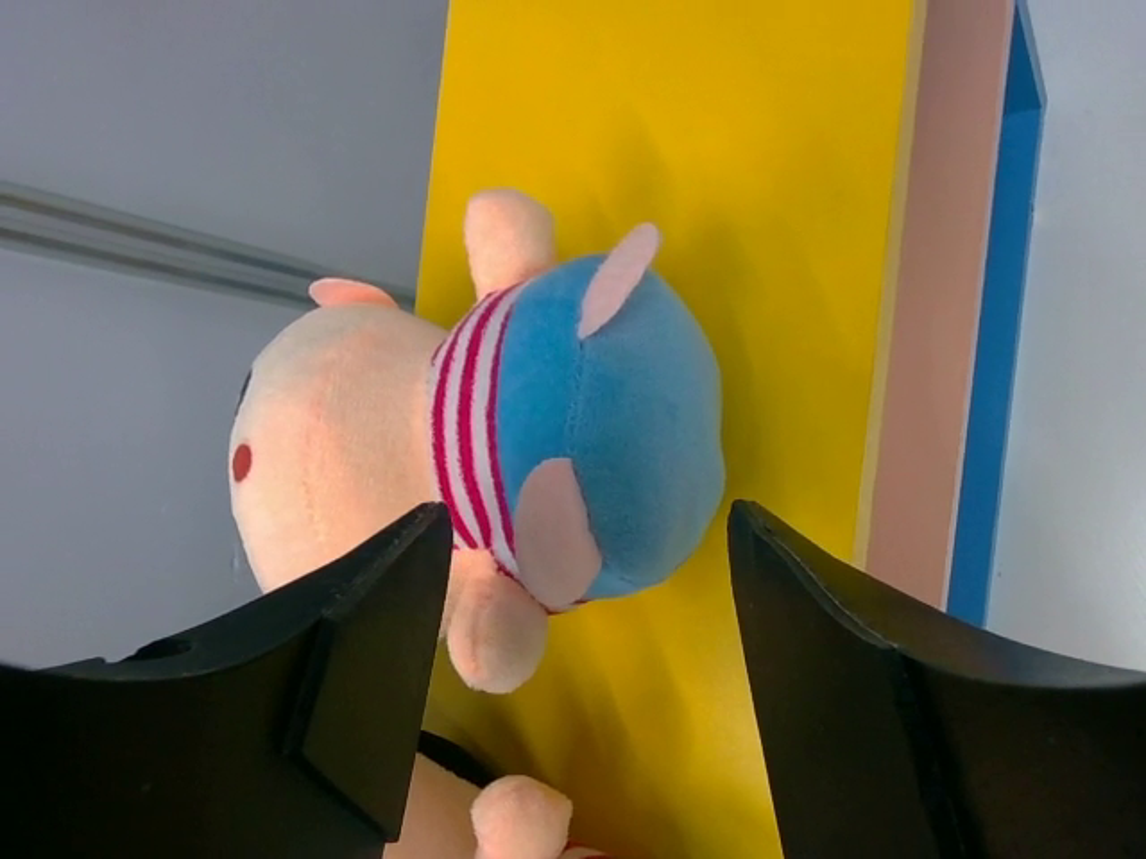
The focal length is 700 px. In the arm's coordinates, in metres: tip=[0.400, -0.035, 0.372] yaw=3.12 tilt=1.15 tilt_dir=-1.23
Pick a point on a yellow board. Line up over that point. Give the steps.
Yellow board: pixel (717, 179)
Where the gripper would land: (606, 521)
Gap right in the image ≈ -0.002 m
Gap up in the image ≈ 0.107 m
Image right, in the arm's axes = (cos(yaw), sin(yaw)) = (cos(3.12), sin(3.12)) = (-1.000, 0.022)
Image up, in the arm's axes = (-sin(yaw), cos(yaw)) = (-0.022, -1.000)
Move = gap right * image right + gap up * image up = -0.002 * (-1.000, 0.022) + 0.107 * (-0.022, -1.000) = (0.000, -0.107) m
New position = tip + move = (0.400, -0.035) + (0.000, -0.107) = (0.400, -0.142) m
Distance to move = sqrt(0.000^2 + (-0.107)^2) = 0.107 m
Lined up to begin with (within 0.02 m)? 0.107 >= 0.02, so no
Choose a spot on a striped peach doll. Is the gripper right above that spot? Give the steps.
Striped peach doll: pixel (573, 430)
Where the gripper would land: (606, 521)
Gap right in the image ≈ -0.004 m
Gap up in the image ≈ 0.020 m
Image right, in the arm's axes = (cos(yaw), sin(yaw)) = (cos(3.12), sin(3.12)) = (-1.000, 0.022)
Image up, in the arm's axes = (-sin(yaw), cos(yaw)) = (-0.022, -1.000)
Move = gap right * image right + gap up * image up = -0.004 * (-1.000, 0.022) + 0.020 * (-0.022, -1.000) = (0.004, -0.020) m
New position = tip + move = (0.400, -0.035) + (0.004, -0.020) = (0.404, -0.055) m
Distance to move = sqrt(0.004^2 + (-0.020)^2) = 0.02040 m
Lined up (within 0.02 m)? 0.02040 >= 0.02, so no
